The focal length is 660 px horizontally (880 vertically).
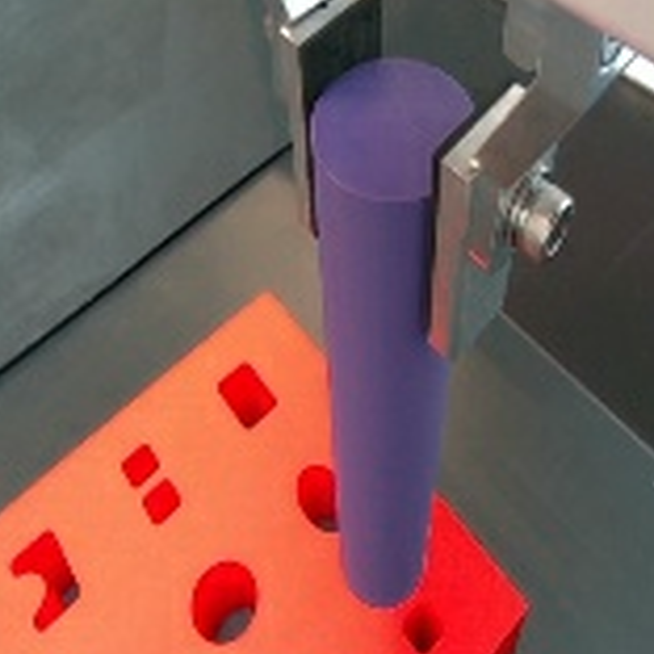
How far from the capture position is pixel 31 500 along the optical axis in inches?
14.98

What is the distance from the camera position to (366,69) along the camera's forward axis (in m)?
0.14

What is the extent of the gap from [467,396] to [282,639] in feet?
0.62

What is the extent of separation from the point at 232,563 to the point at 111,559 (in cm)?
6.7

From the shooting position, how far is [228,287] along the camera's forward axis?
51.6cm

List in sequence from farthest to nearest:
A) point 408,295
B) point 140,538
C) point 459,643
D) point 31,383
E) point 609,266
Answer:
point 31,383 > point 609,266 > point 140,538 > point 459,643 > point 408,295

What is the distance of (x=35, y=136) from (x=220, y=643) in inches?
12.80

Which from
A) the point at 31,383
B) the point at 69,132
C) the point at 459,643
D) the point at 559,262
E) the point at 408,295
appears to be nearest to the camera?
the point at 408,295

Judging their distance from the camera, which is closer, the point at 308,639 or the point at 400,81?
the point at 400,81

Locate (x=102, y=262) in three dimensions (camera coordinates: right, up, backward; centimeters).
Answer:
(-17.5, 3.7, -52.4)

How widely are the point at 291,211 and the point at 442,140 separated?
1.410 feet

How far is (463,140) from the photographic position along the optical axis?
0.12 metres

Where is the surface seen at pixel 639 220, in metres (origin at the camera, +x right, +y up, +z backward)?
(0.177, 0.045, -0.363)

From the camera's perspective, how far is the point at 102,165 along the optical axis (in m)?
0.53

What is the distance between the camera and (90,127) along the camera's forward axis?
1.733ft

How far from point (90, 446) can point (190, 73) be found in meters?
0.27

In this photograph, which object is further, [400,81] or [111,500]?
[111,500]

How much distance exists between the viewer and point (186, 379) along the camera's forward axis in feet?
1.35

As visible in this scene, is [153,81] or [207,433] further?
[153,81]

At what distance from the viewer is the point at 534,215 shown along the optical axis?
0.12 m

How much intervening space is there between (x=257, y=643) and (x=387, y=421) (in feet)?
0.65

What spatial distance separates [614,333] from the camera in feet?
1.33

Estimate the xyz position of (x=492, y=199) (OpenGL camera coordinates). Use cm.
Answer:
(2.9, 1.7, -11.5)
